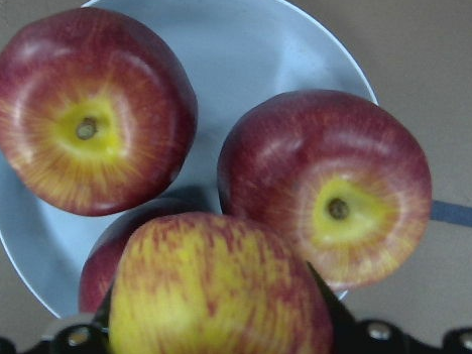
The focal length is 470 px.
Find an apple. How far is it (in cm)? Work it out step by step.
Position in the image: (93, 106)
Endpoints: (45, 17), (138, 203)
Apparent size = √((138 - 45)² + (203 - 17)²) = 208 px
Real size ≈ 7.4 cm
Depth = focal length × real size / apparent size = 470 × 7.4 / 208 = 16.7 cm
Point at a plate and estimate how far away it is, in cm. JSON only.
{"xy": [245, 45], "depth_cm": 21.6}
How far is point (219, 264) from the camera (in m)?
0.116
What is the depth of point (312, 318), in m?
0.113
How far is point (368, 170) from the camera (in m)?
0.160
